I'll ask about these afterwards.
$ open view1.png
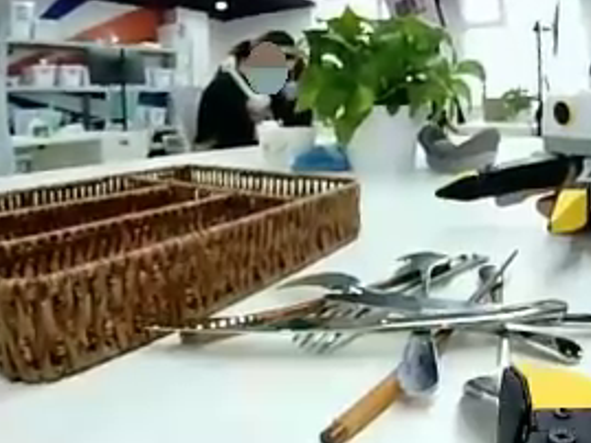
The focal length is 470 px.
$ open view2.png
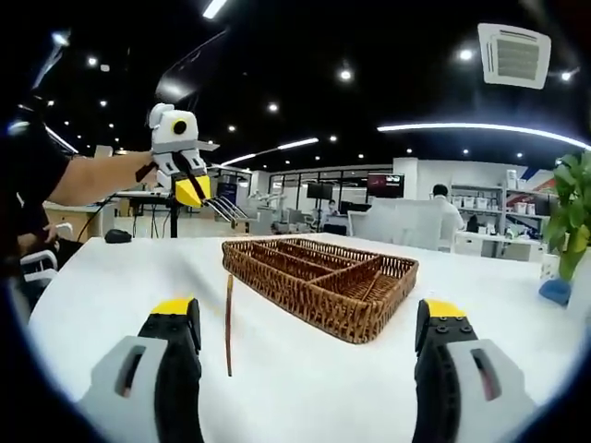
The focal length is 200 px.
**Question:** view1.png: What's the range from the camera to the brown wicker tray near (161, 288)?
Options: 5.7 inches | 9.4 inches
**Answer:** 9.4 inches

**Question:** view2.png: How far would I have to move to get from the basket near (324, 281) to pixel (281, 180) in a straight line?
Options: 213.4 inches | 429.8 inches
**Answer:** 213.4 inches

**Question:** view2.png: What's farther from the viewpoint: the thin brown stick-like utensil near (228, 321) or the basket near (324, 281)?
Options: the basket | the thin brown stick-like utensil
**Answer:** the basket

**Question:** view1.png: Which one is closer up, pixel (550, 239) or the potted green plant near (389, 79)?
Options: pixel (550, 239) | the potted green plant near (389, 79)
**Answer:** pixel (550, 239)

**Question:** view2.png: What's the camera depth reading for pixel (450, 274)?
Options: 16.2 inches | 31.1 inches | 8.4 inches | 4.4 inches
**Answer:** 16.2 inches

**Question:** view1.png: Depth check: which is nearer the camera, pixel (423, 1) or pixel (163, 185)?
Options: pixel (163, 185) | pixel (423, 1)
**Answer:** pixel (163, 185)

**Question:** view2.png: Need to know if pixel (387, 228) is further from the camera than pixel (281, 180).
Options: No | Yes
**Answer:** No

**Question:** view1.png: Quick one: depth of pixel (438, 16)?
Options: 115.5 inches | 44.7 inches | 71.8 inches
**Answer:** 71.8 inches

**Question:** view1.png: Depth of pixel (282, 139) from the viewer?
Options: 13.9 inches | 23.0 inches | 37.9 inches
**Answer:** 37.9 inches

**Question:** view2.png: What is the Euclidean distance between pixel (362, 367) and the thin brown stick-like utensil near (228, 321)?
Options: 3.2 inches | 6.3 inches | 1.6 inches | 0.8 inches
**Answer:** 6.3 inches

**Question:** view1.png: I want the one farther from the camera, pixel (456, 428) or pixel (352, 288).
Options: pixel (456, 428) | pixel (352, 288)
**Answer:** pixel (352, 288)

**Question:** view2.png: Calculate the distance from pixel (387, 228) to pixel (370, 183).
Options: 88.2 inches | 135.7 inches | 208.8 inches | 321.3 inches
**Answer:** 88.2 inches

